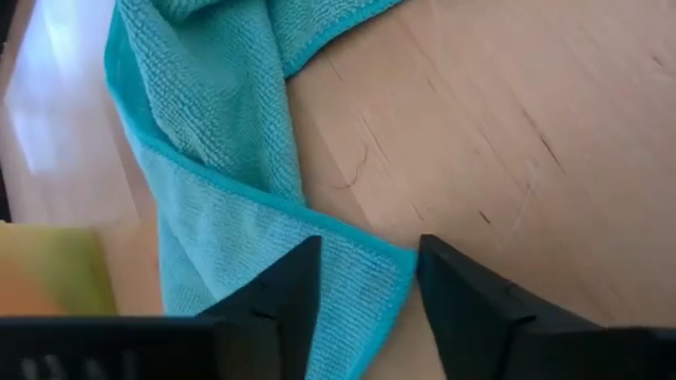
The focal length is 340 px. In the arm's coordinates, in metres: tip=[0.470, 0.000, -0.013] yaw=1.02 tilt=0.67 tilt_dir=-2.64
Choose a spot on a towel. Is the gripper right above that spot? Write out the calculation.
Towel: pixel (369, 268)
Where the gripper would land: (372, 253)
Offset right in the picture ≈ 0.006 m
Offset up in the picture ≈ -0.001 m
Picture right, in the arm's axes = (cos(yaw), sin(yaw)) = (cos(1.02), sin(1.02)) = (0.523, 0.852)
Picture up, in the arm's axes = (-sin(yaw), cos(yaw)) = (-0.852, 0.523)
Move = offset right × picture right + offset up × picture up = 0.006 × (0.523, 0.852) + (-0.001) × (-0.852, 0.523) = (0.004, 0.005) m
New position = tip + move = (0.470, 0.000) + (0.004, 0.005) = (0.474, 0.005) m
Distance to move = √(0.004² + 0.005²) = 0.006 m
Lined up (within 0.02 m)? 0.006 < 0.02, so yes
